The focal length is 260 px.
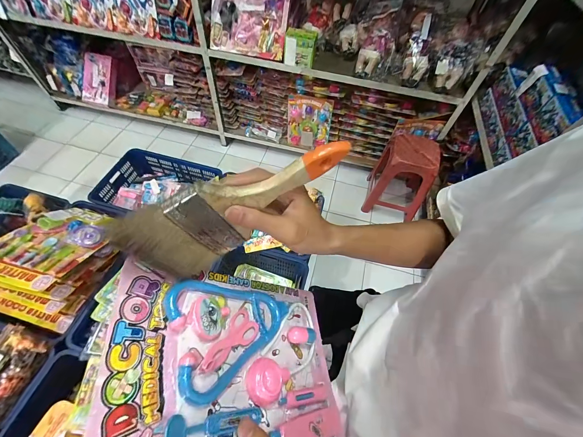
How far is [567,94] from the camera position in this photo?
87.9 centimetres

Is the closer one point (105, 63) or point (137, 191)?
point (137, 191)

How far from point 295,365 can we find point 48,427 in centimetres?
119.5

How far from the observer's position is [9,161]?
190.8 cm

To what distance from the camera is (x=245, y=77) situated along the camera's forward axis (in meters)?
1.710

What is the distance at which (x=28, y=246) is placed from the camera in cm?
105.4

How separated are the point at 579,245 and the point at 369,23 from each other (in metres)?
1.682

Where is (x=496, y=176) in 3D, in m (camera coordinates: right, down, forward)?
(0.250, -0.051, 0.314)

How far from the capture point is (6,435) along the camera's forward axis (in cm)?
88.1

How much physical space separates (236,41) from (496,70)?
1.457 m

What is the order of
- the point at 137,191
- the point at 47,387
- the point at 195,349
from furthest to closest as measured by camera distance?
the point at 137,191 > the point at 47,387 > the point at 195,349

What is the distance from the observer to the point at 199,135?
210.0cm

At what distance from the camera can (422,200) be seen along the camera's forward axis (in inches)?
65.38

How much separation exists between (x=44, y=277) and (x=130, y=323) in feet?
3.481

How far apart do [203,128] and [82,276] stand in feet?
4.570

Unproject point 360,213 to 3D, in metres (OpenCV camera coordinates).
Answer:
(0.495, -0.033, 1.844)

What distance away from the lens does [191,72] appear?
1.757 m

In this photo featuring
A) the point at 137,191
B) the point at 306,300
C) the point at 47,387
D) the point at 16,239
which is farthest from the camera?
the point at 137,191

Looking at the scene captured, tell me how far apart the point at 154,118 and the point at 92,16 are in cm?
70.2

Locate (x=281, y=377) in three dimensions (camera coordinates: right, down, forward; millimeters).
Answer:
(-12, 182, 295)

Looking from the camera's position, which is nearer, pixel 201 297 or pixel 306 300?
pixel 201 297

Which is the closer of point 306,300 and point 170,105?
point 306,300

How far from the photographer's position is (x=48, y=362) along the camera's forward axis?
38.30 inches
